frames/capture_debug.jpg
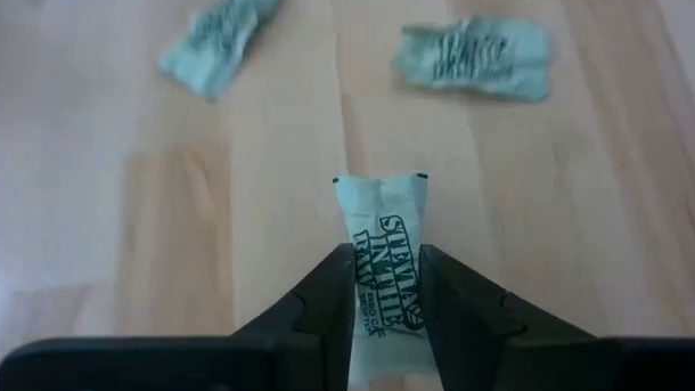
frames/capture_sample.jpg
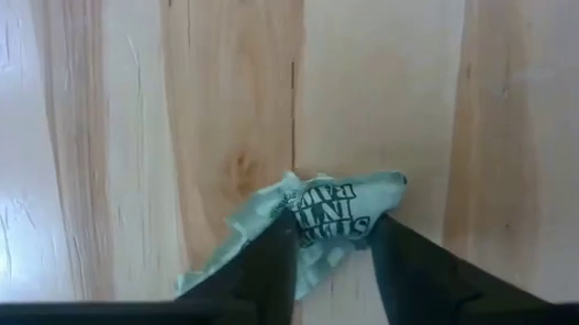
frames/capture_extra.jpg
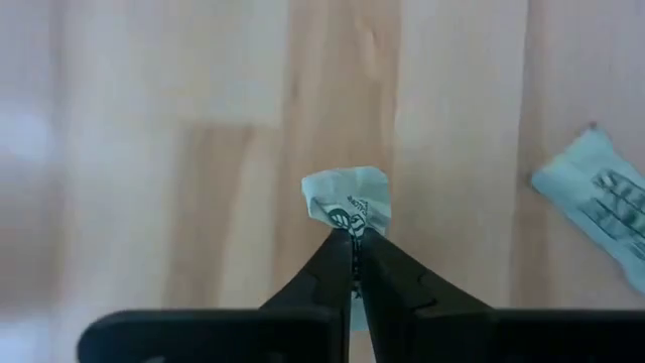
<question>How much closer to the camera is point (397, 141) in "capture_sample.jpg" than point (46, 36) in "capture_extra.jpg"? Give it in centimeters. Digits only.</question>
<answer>3.5</answer>
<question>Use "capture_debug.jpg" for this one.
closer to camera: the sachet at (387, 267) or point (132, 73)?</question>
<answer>sachet at (387, 267)</answer>
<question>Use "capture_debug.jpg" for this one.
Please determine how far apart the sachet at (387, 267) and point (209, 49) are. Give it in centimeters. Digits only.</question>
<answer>11.0</answer>
